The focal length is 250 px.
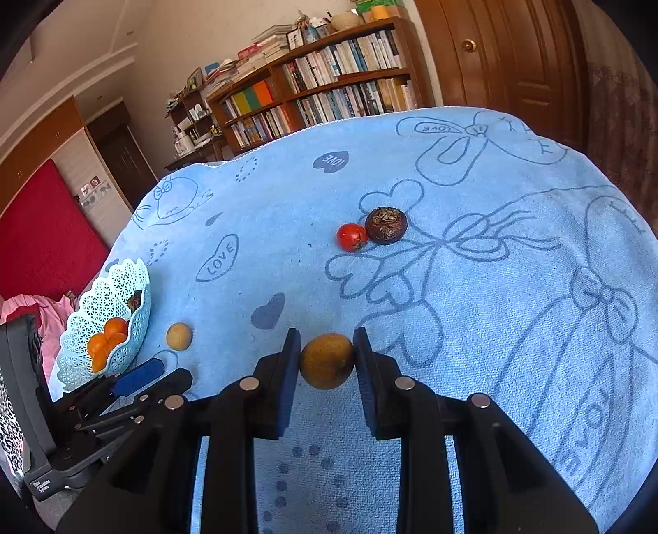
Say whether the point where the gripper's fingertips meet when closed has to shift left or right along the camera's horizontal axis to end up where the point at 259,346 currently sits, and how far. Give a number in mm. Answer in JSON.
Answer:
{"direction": "left", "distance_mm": 55}

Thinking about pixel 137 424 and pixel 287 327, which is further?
pixel 287 327

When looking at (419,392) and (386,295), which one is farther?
(386,295)

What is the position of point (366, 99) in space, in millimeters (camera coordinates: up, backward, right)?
(902, -1101, 208)

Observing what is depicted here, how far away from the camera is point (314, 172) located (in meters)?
0.38

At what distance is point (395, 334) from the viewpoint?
16.3 centimetres

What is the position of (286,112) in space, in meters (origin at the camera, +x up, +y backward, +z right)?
(1.035, -1.410, -0.266)

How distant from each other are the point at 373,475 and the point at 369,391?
2.98 inches

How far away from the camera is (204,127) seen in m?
2.09

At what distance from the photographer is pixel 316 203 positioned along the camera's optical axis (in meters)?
0.31

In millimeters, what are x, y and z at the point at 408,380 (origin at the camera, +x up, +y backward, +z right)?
(-38, -78, 28)

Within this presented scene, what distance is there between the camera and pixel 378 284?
19.7 centimetres

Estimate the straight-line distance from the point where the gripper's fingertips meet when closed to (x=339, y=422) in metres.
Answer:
0.06

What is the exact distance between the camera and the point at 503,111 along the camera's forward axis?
32.97 inches

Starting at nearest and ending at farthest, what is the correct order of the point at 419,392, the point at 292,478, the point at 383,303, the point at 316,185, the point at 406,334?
the point at 419,392 → the point at 292,478 → the point at 406,334 → the point at 383,303 → the point at 316,185

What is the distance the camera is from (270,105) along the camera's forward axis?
4.671 ft

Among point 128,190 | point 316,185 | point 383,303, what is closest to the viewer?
point 383,303

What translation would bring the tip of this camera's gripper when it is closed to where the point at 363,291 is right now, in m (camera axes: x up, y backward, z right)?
(0.020, -0.068, 0.028)

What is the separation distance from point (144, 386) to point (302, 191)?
12.34 inches

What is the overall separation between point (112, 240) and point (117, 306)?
3.52m

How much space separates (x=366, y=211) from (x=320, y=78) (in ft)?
4.38

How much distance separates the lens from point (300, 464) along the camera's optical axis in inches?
4.68

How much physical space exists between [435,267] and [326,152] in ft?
1.05

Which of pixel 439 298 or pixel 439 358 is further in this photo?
pixel 439 298

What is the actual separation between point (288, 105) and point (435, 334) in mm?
1636

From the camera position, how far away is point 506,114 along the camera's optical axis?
32.2 centimetres

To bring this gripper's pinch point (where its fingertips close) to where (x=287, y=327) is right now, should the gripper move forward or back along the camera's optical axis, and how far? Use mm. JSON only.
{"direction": "forward", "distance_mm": 69}
